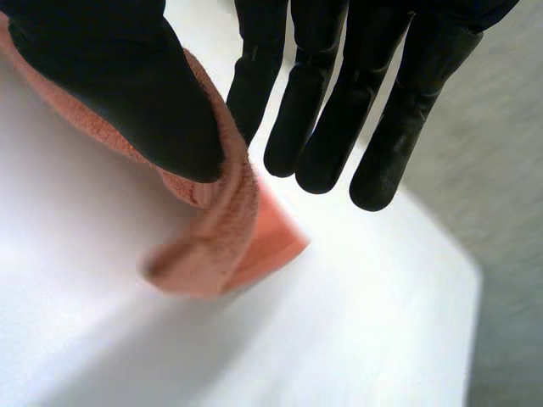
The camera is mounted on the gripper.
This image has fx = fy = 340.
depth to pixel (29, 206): 33.4 cm
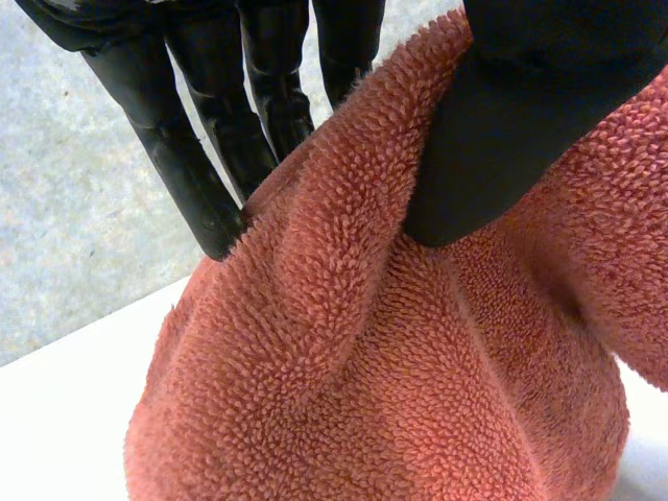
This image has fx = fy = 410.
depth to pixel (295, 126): 14.7 cm
